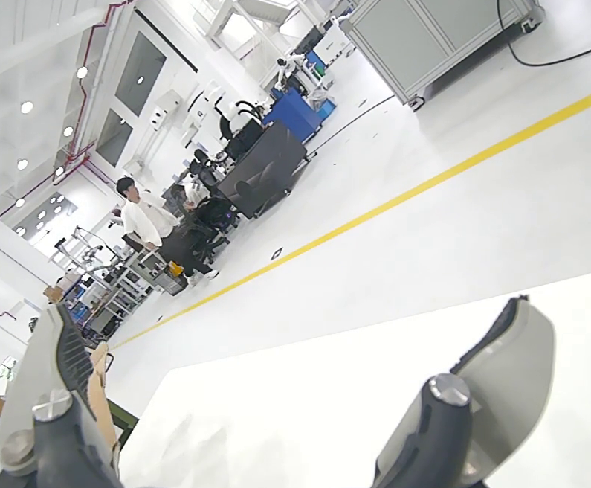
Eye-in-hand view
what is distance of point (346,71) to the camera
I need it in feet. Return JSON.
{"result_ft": 18.5}
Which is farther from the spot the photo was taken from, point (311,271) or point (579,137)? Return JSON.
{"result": "point (311,271)"}
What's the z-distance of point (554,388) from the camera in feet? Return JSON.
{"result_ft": 0.8}
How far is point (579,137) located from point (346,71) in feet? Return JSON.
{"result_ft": 15.8}
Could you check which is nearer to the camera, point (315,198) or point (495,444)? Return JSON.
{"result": "point (495,444)"}
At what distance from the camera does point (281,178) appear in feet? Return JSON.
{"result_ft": 12.5}
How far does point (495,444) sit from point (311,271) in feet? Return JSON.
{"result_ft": 7.3}
